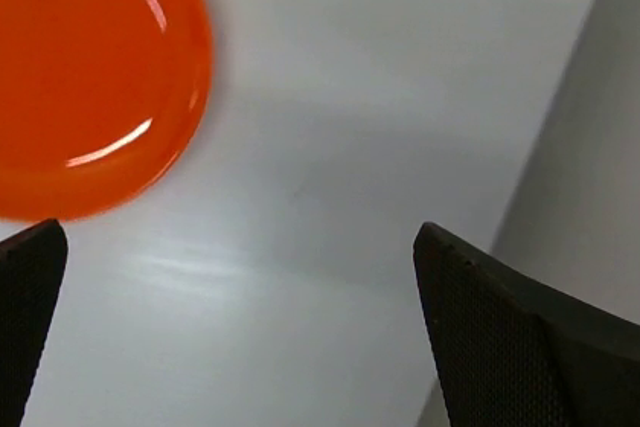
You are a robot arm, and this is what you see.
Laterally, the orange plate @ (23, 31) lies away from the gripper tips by 9.7 cm left.
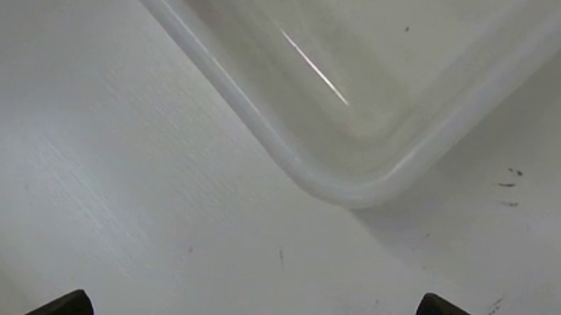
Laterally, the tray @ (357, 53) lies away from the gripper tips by 6.3 cm right.
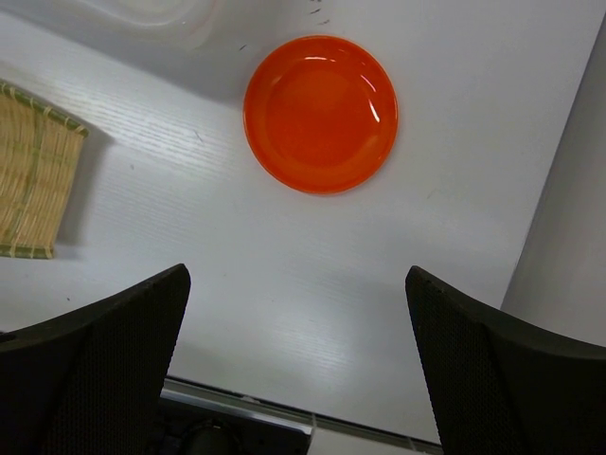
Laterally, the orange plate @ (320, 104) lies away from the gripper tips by 1.3 cm right.
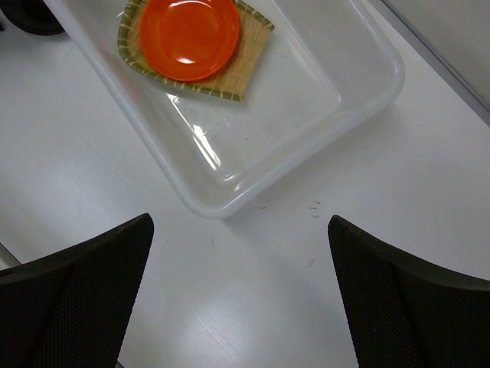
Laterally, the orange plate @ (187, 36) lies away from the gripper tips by 9.2 cm left.
